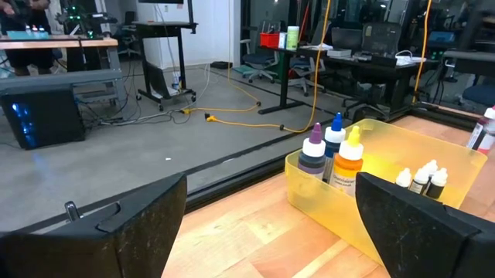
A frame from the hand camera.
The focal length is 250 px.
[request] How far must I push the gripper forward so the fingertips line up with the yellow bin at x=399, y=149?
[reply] 12.8 in
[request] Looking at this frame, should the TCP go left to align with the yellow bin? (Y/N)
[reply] N
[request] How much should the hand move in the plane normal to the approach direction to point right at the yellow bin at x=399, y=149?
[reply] 10.3 in to the right / 4.4 in down
